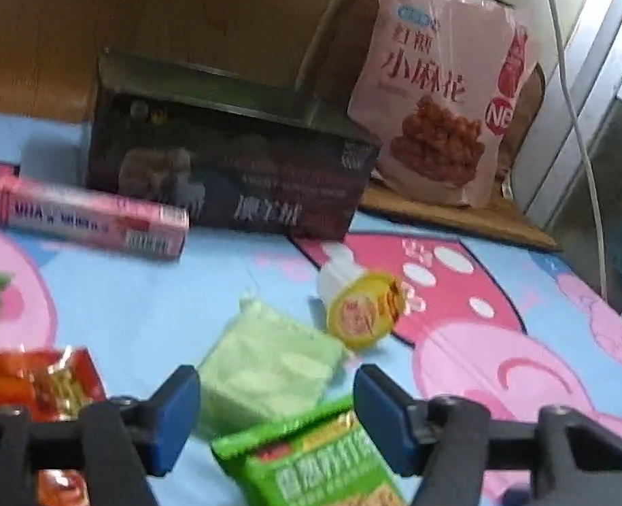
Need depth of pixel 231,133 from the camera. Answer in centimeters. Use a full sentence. Pixel 231,133 is at a depth of 30.7 cm.
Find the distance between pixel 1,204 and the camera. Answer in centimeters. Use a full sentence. Measured from the camera, pixel 1,204 is 24.8 cm away.
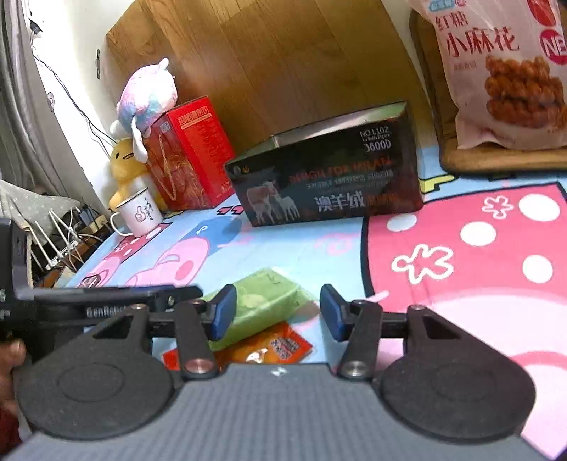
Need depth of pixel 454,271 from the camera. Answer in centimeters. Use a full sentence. Pixel 454,271 is at a depth of 13.6 cm.
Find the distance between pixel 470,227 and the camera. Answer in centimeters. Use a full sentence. Measured from the camera, pixel 470,227 is 15.8 cm away.
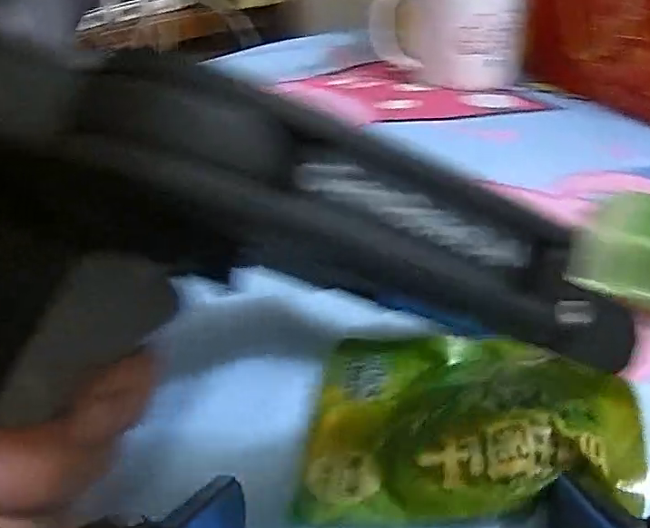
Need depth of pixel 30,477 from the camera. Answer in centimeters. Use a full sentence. Pixel 30,477 is at a depth of 11.4 cm.
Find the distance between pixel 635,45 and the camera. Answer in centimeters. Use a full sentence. Measured from the camera, pixel 635,45 is 42.6 cm away.
